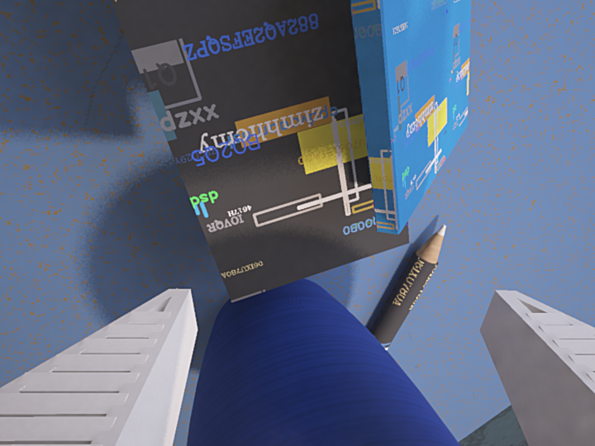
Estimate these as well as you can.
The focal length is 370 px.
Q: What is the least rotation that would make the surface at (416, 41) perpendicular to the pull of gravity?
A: about 43 degrees
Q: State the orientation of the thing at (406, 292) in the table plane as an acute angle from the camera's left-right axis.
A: about 68 degrees
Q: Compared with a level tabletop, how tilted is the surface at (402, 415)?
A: about 88 degrees
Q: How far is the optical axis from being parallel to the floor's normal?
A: about 31 degrees
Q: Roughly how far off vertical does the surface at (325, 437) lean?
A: about 2 degrees
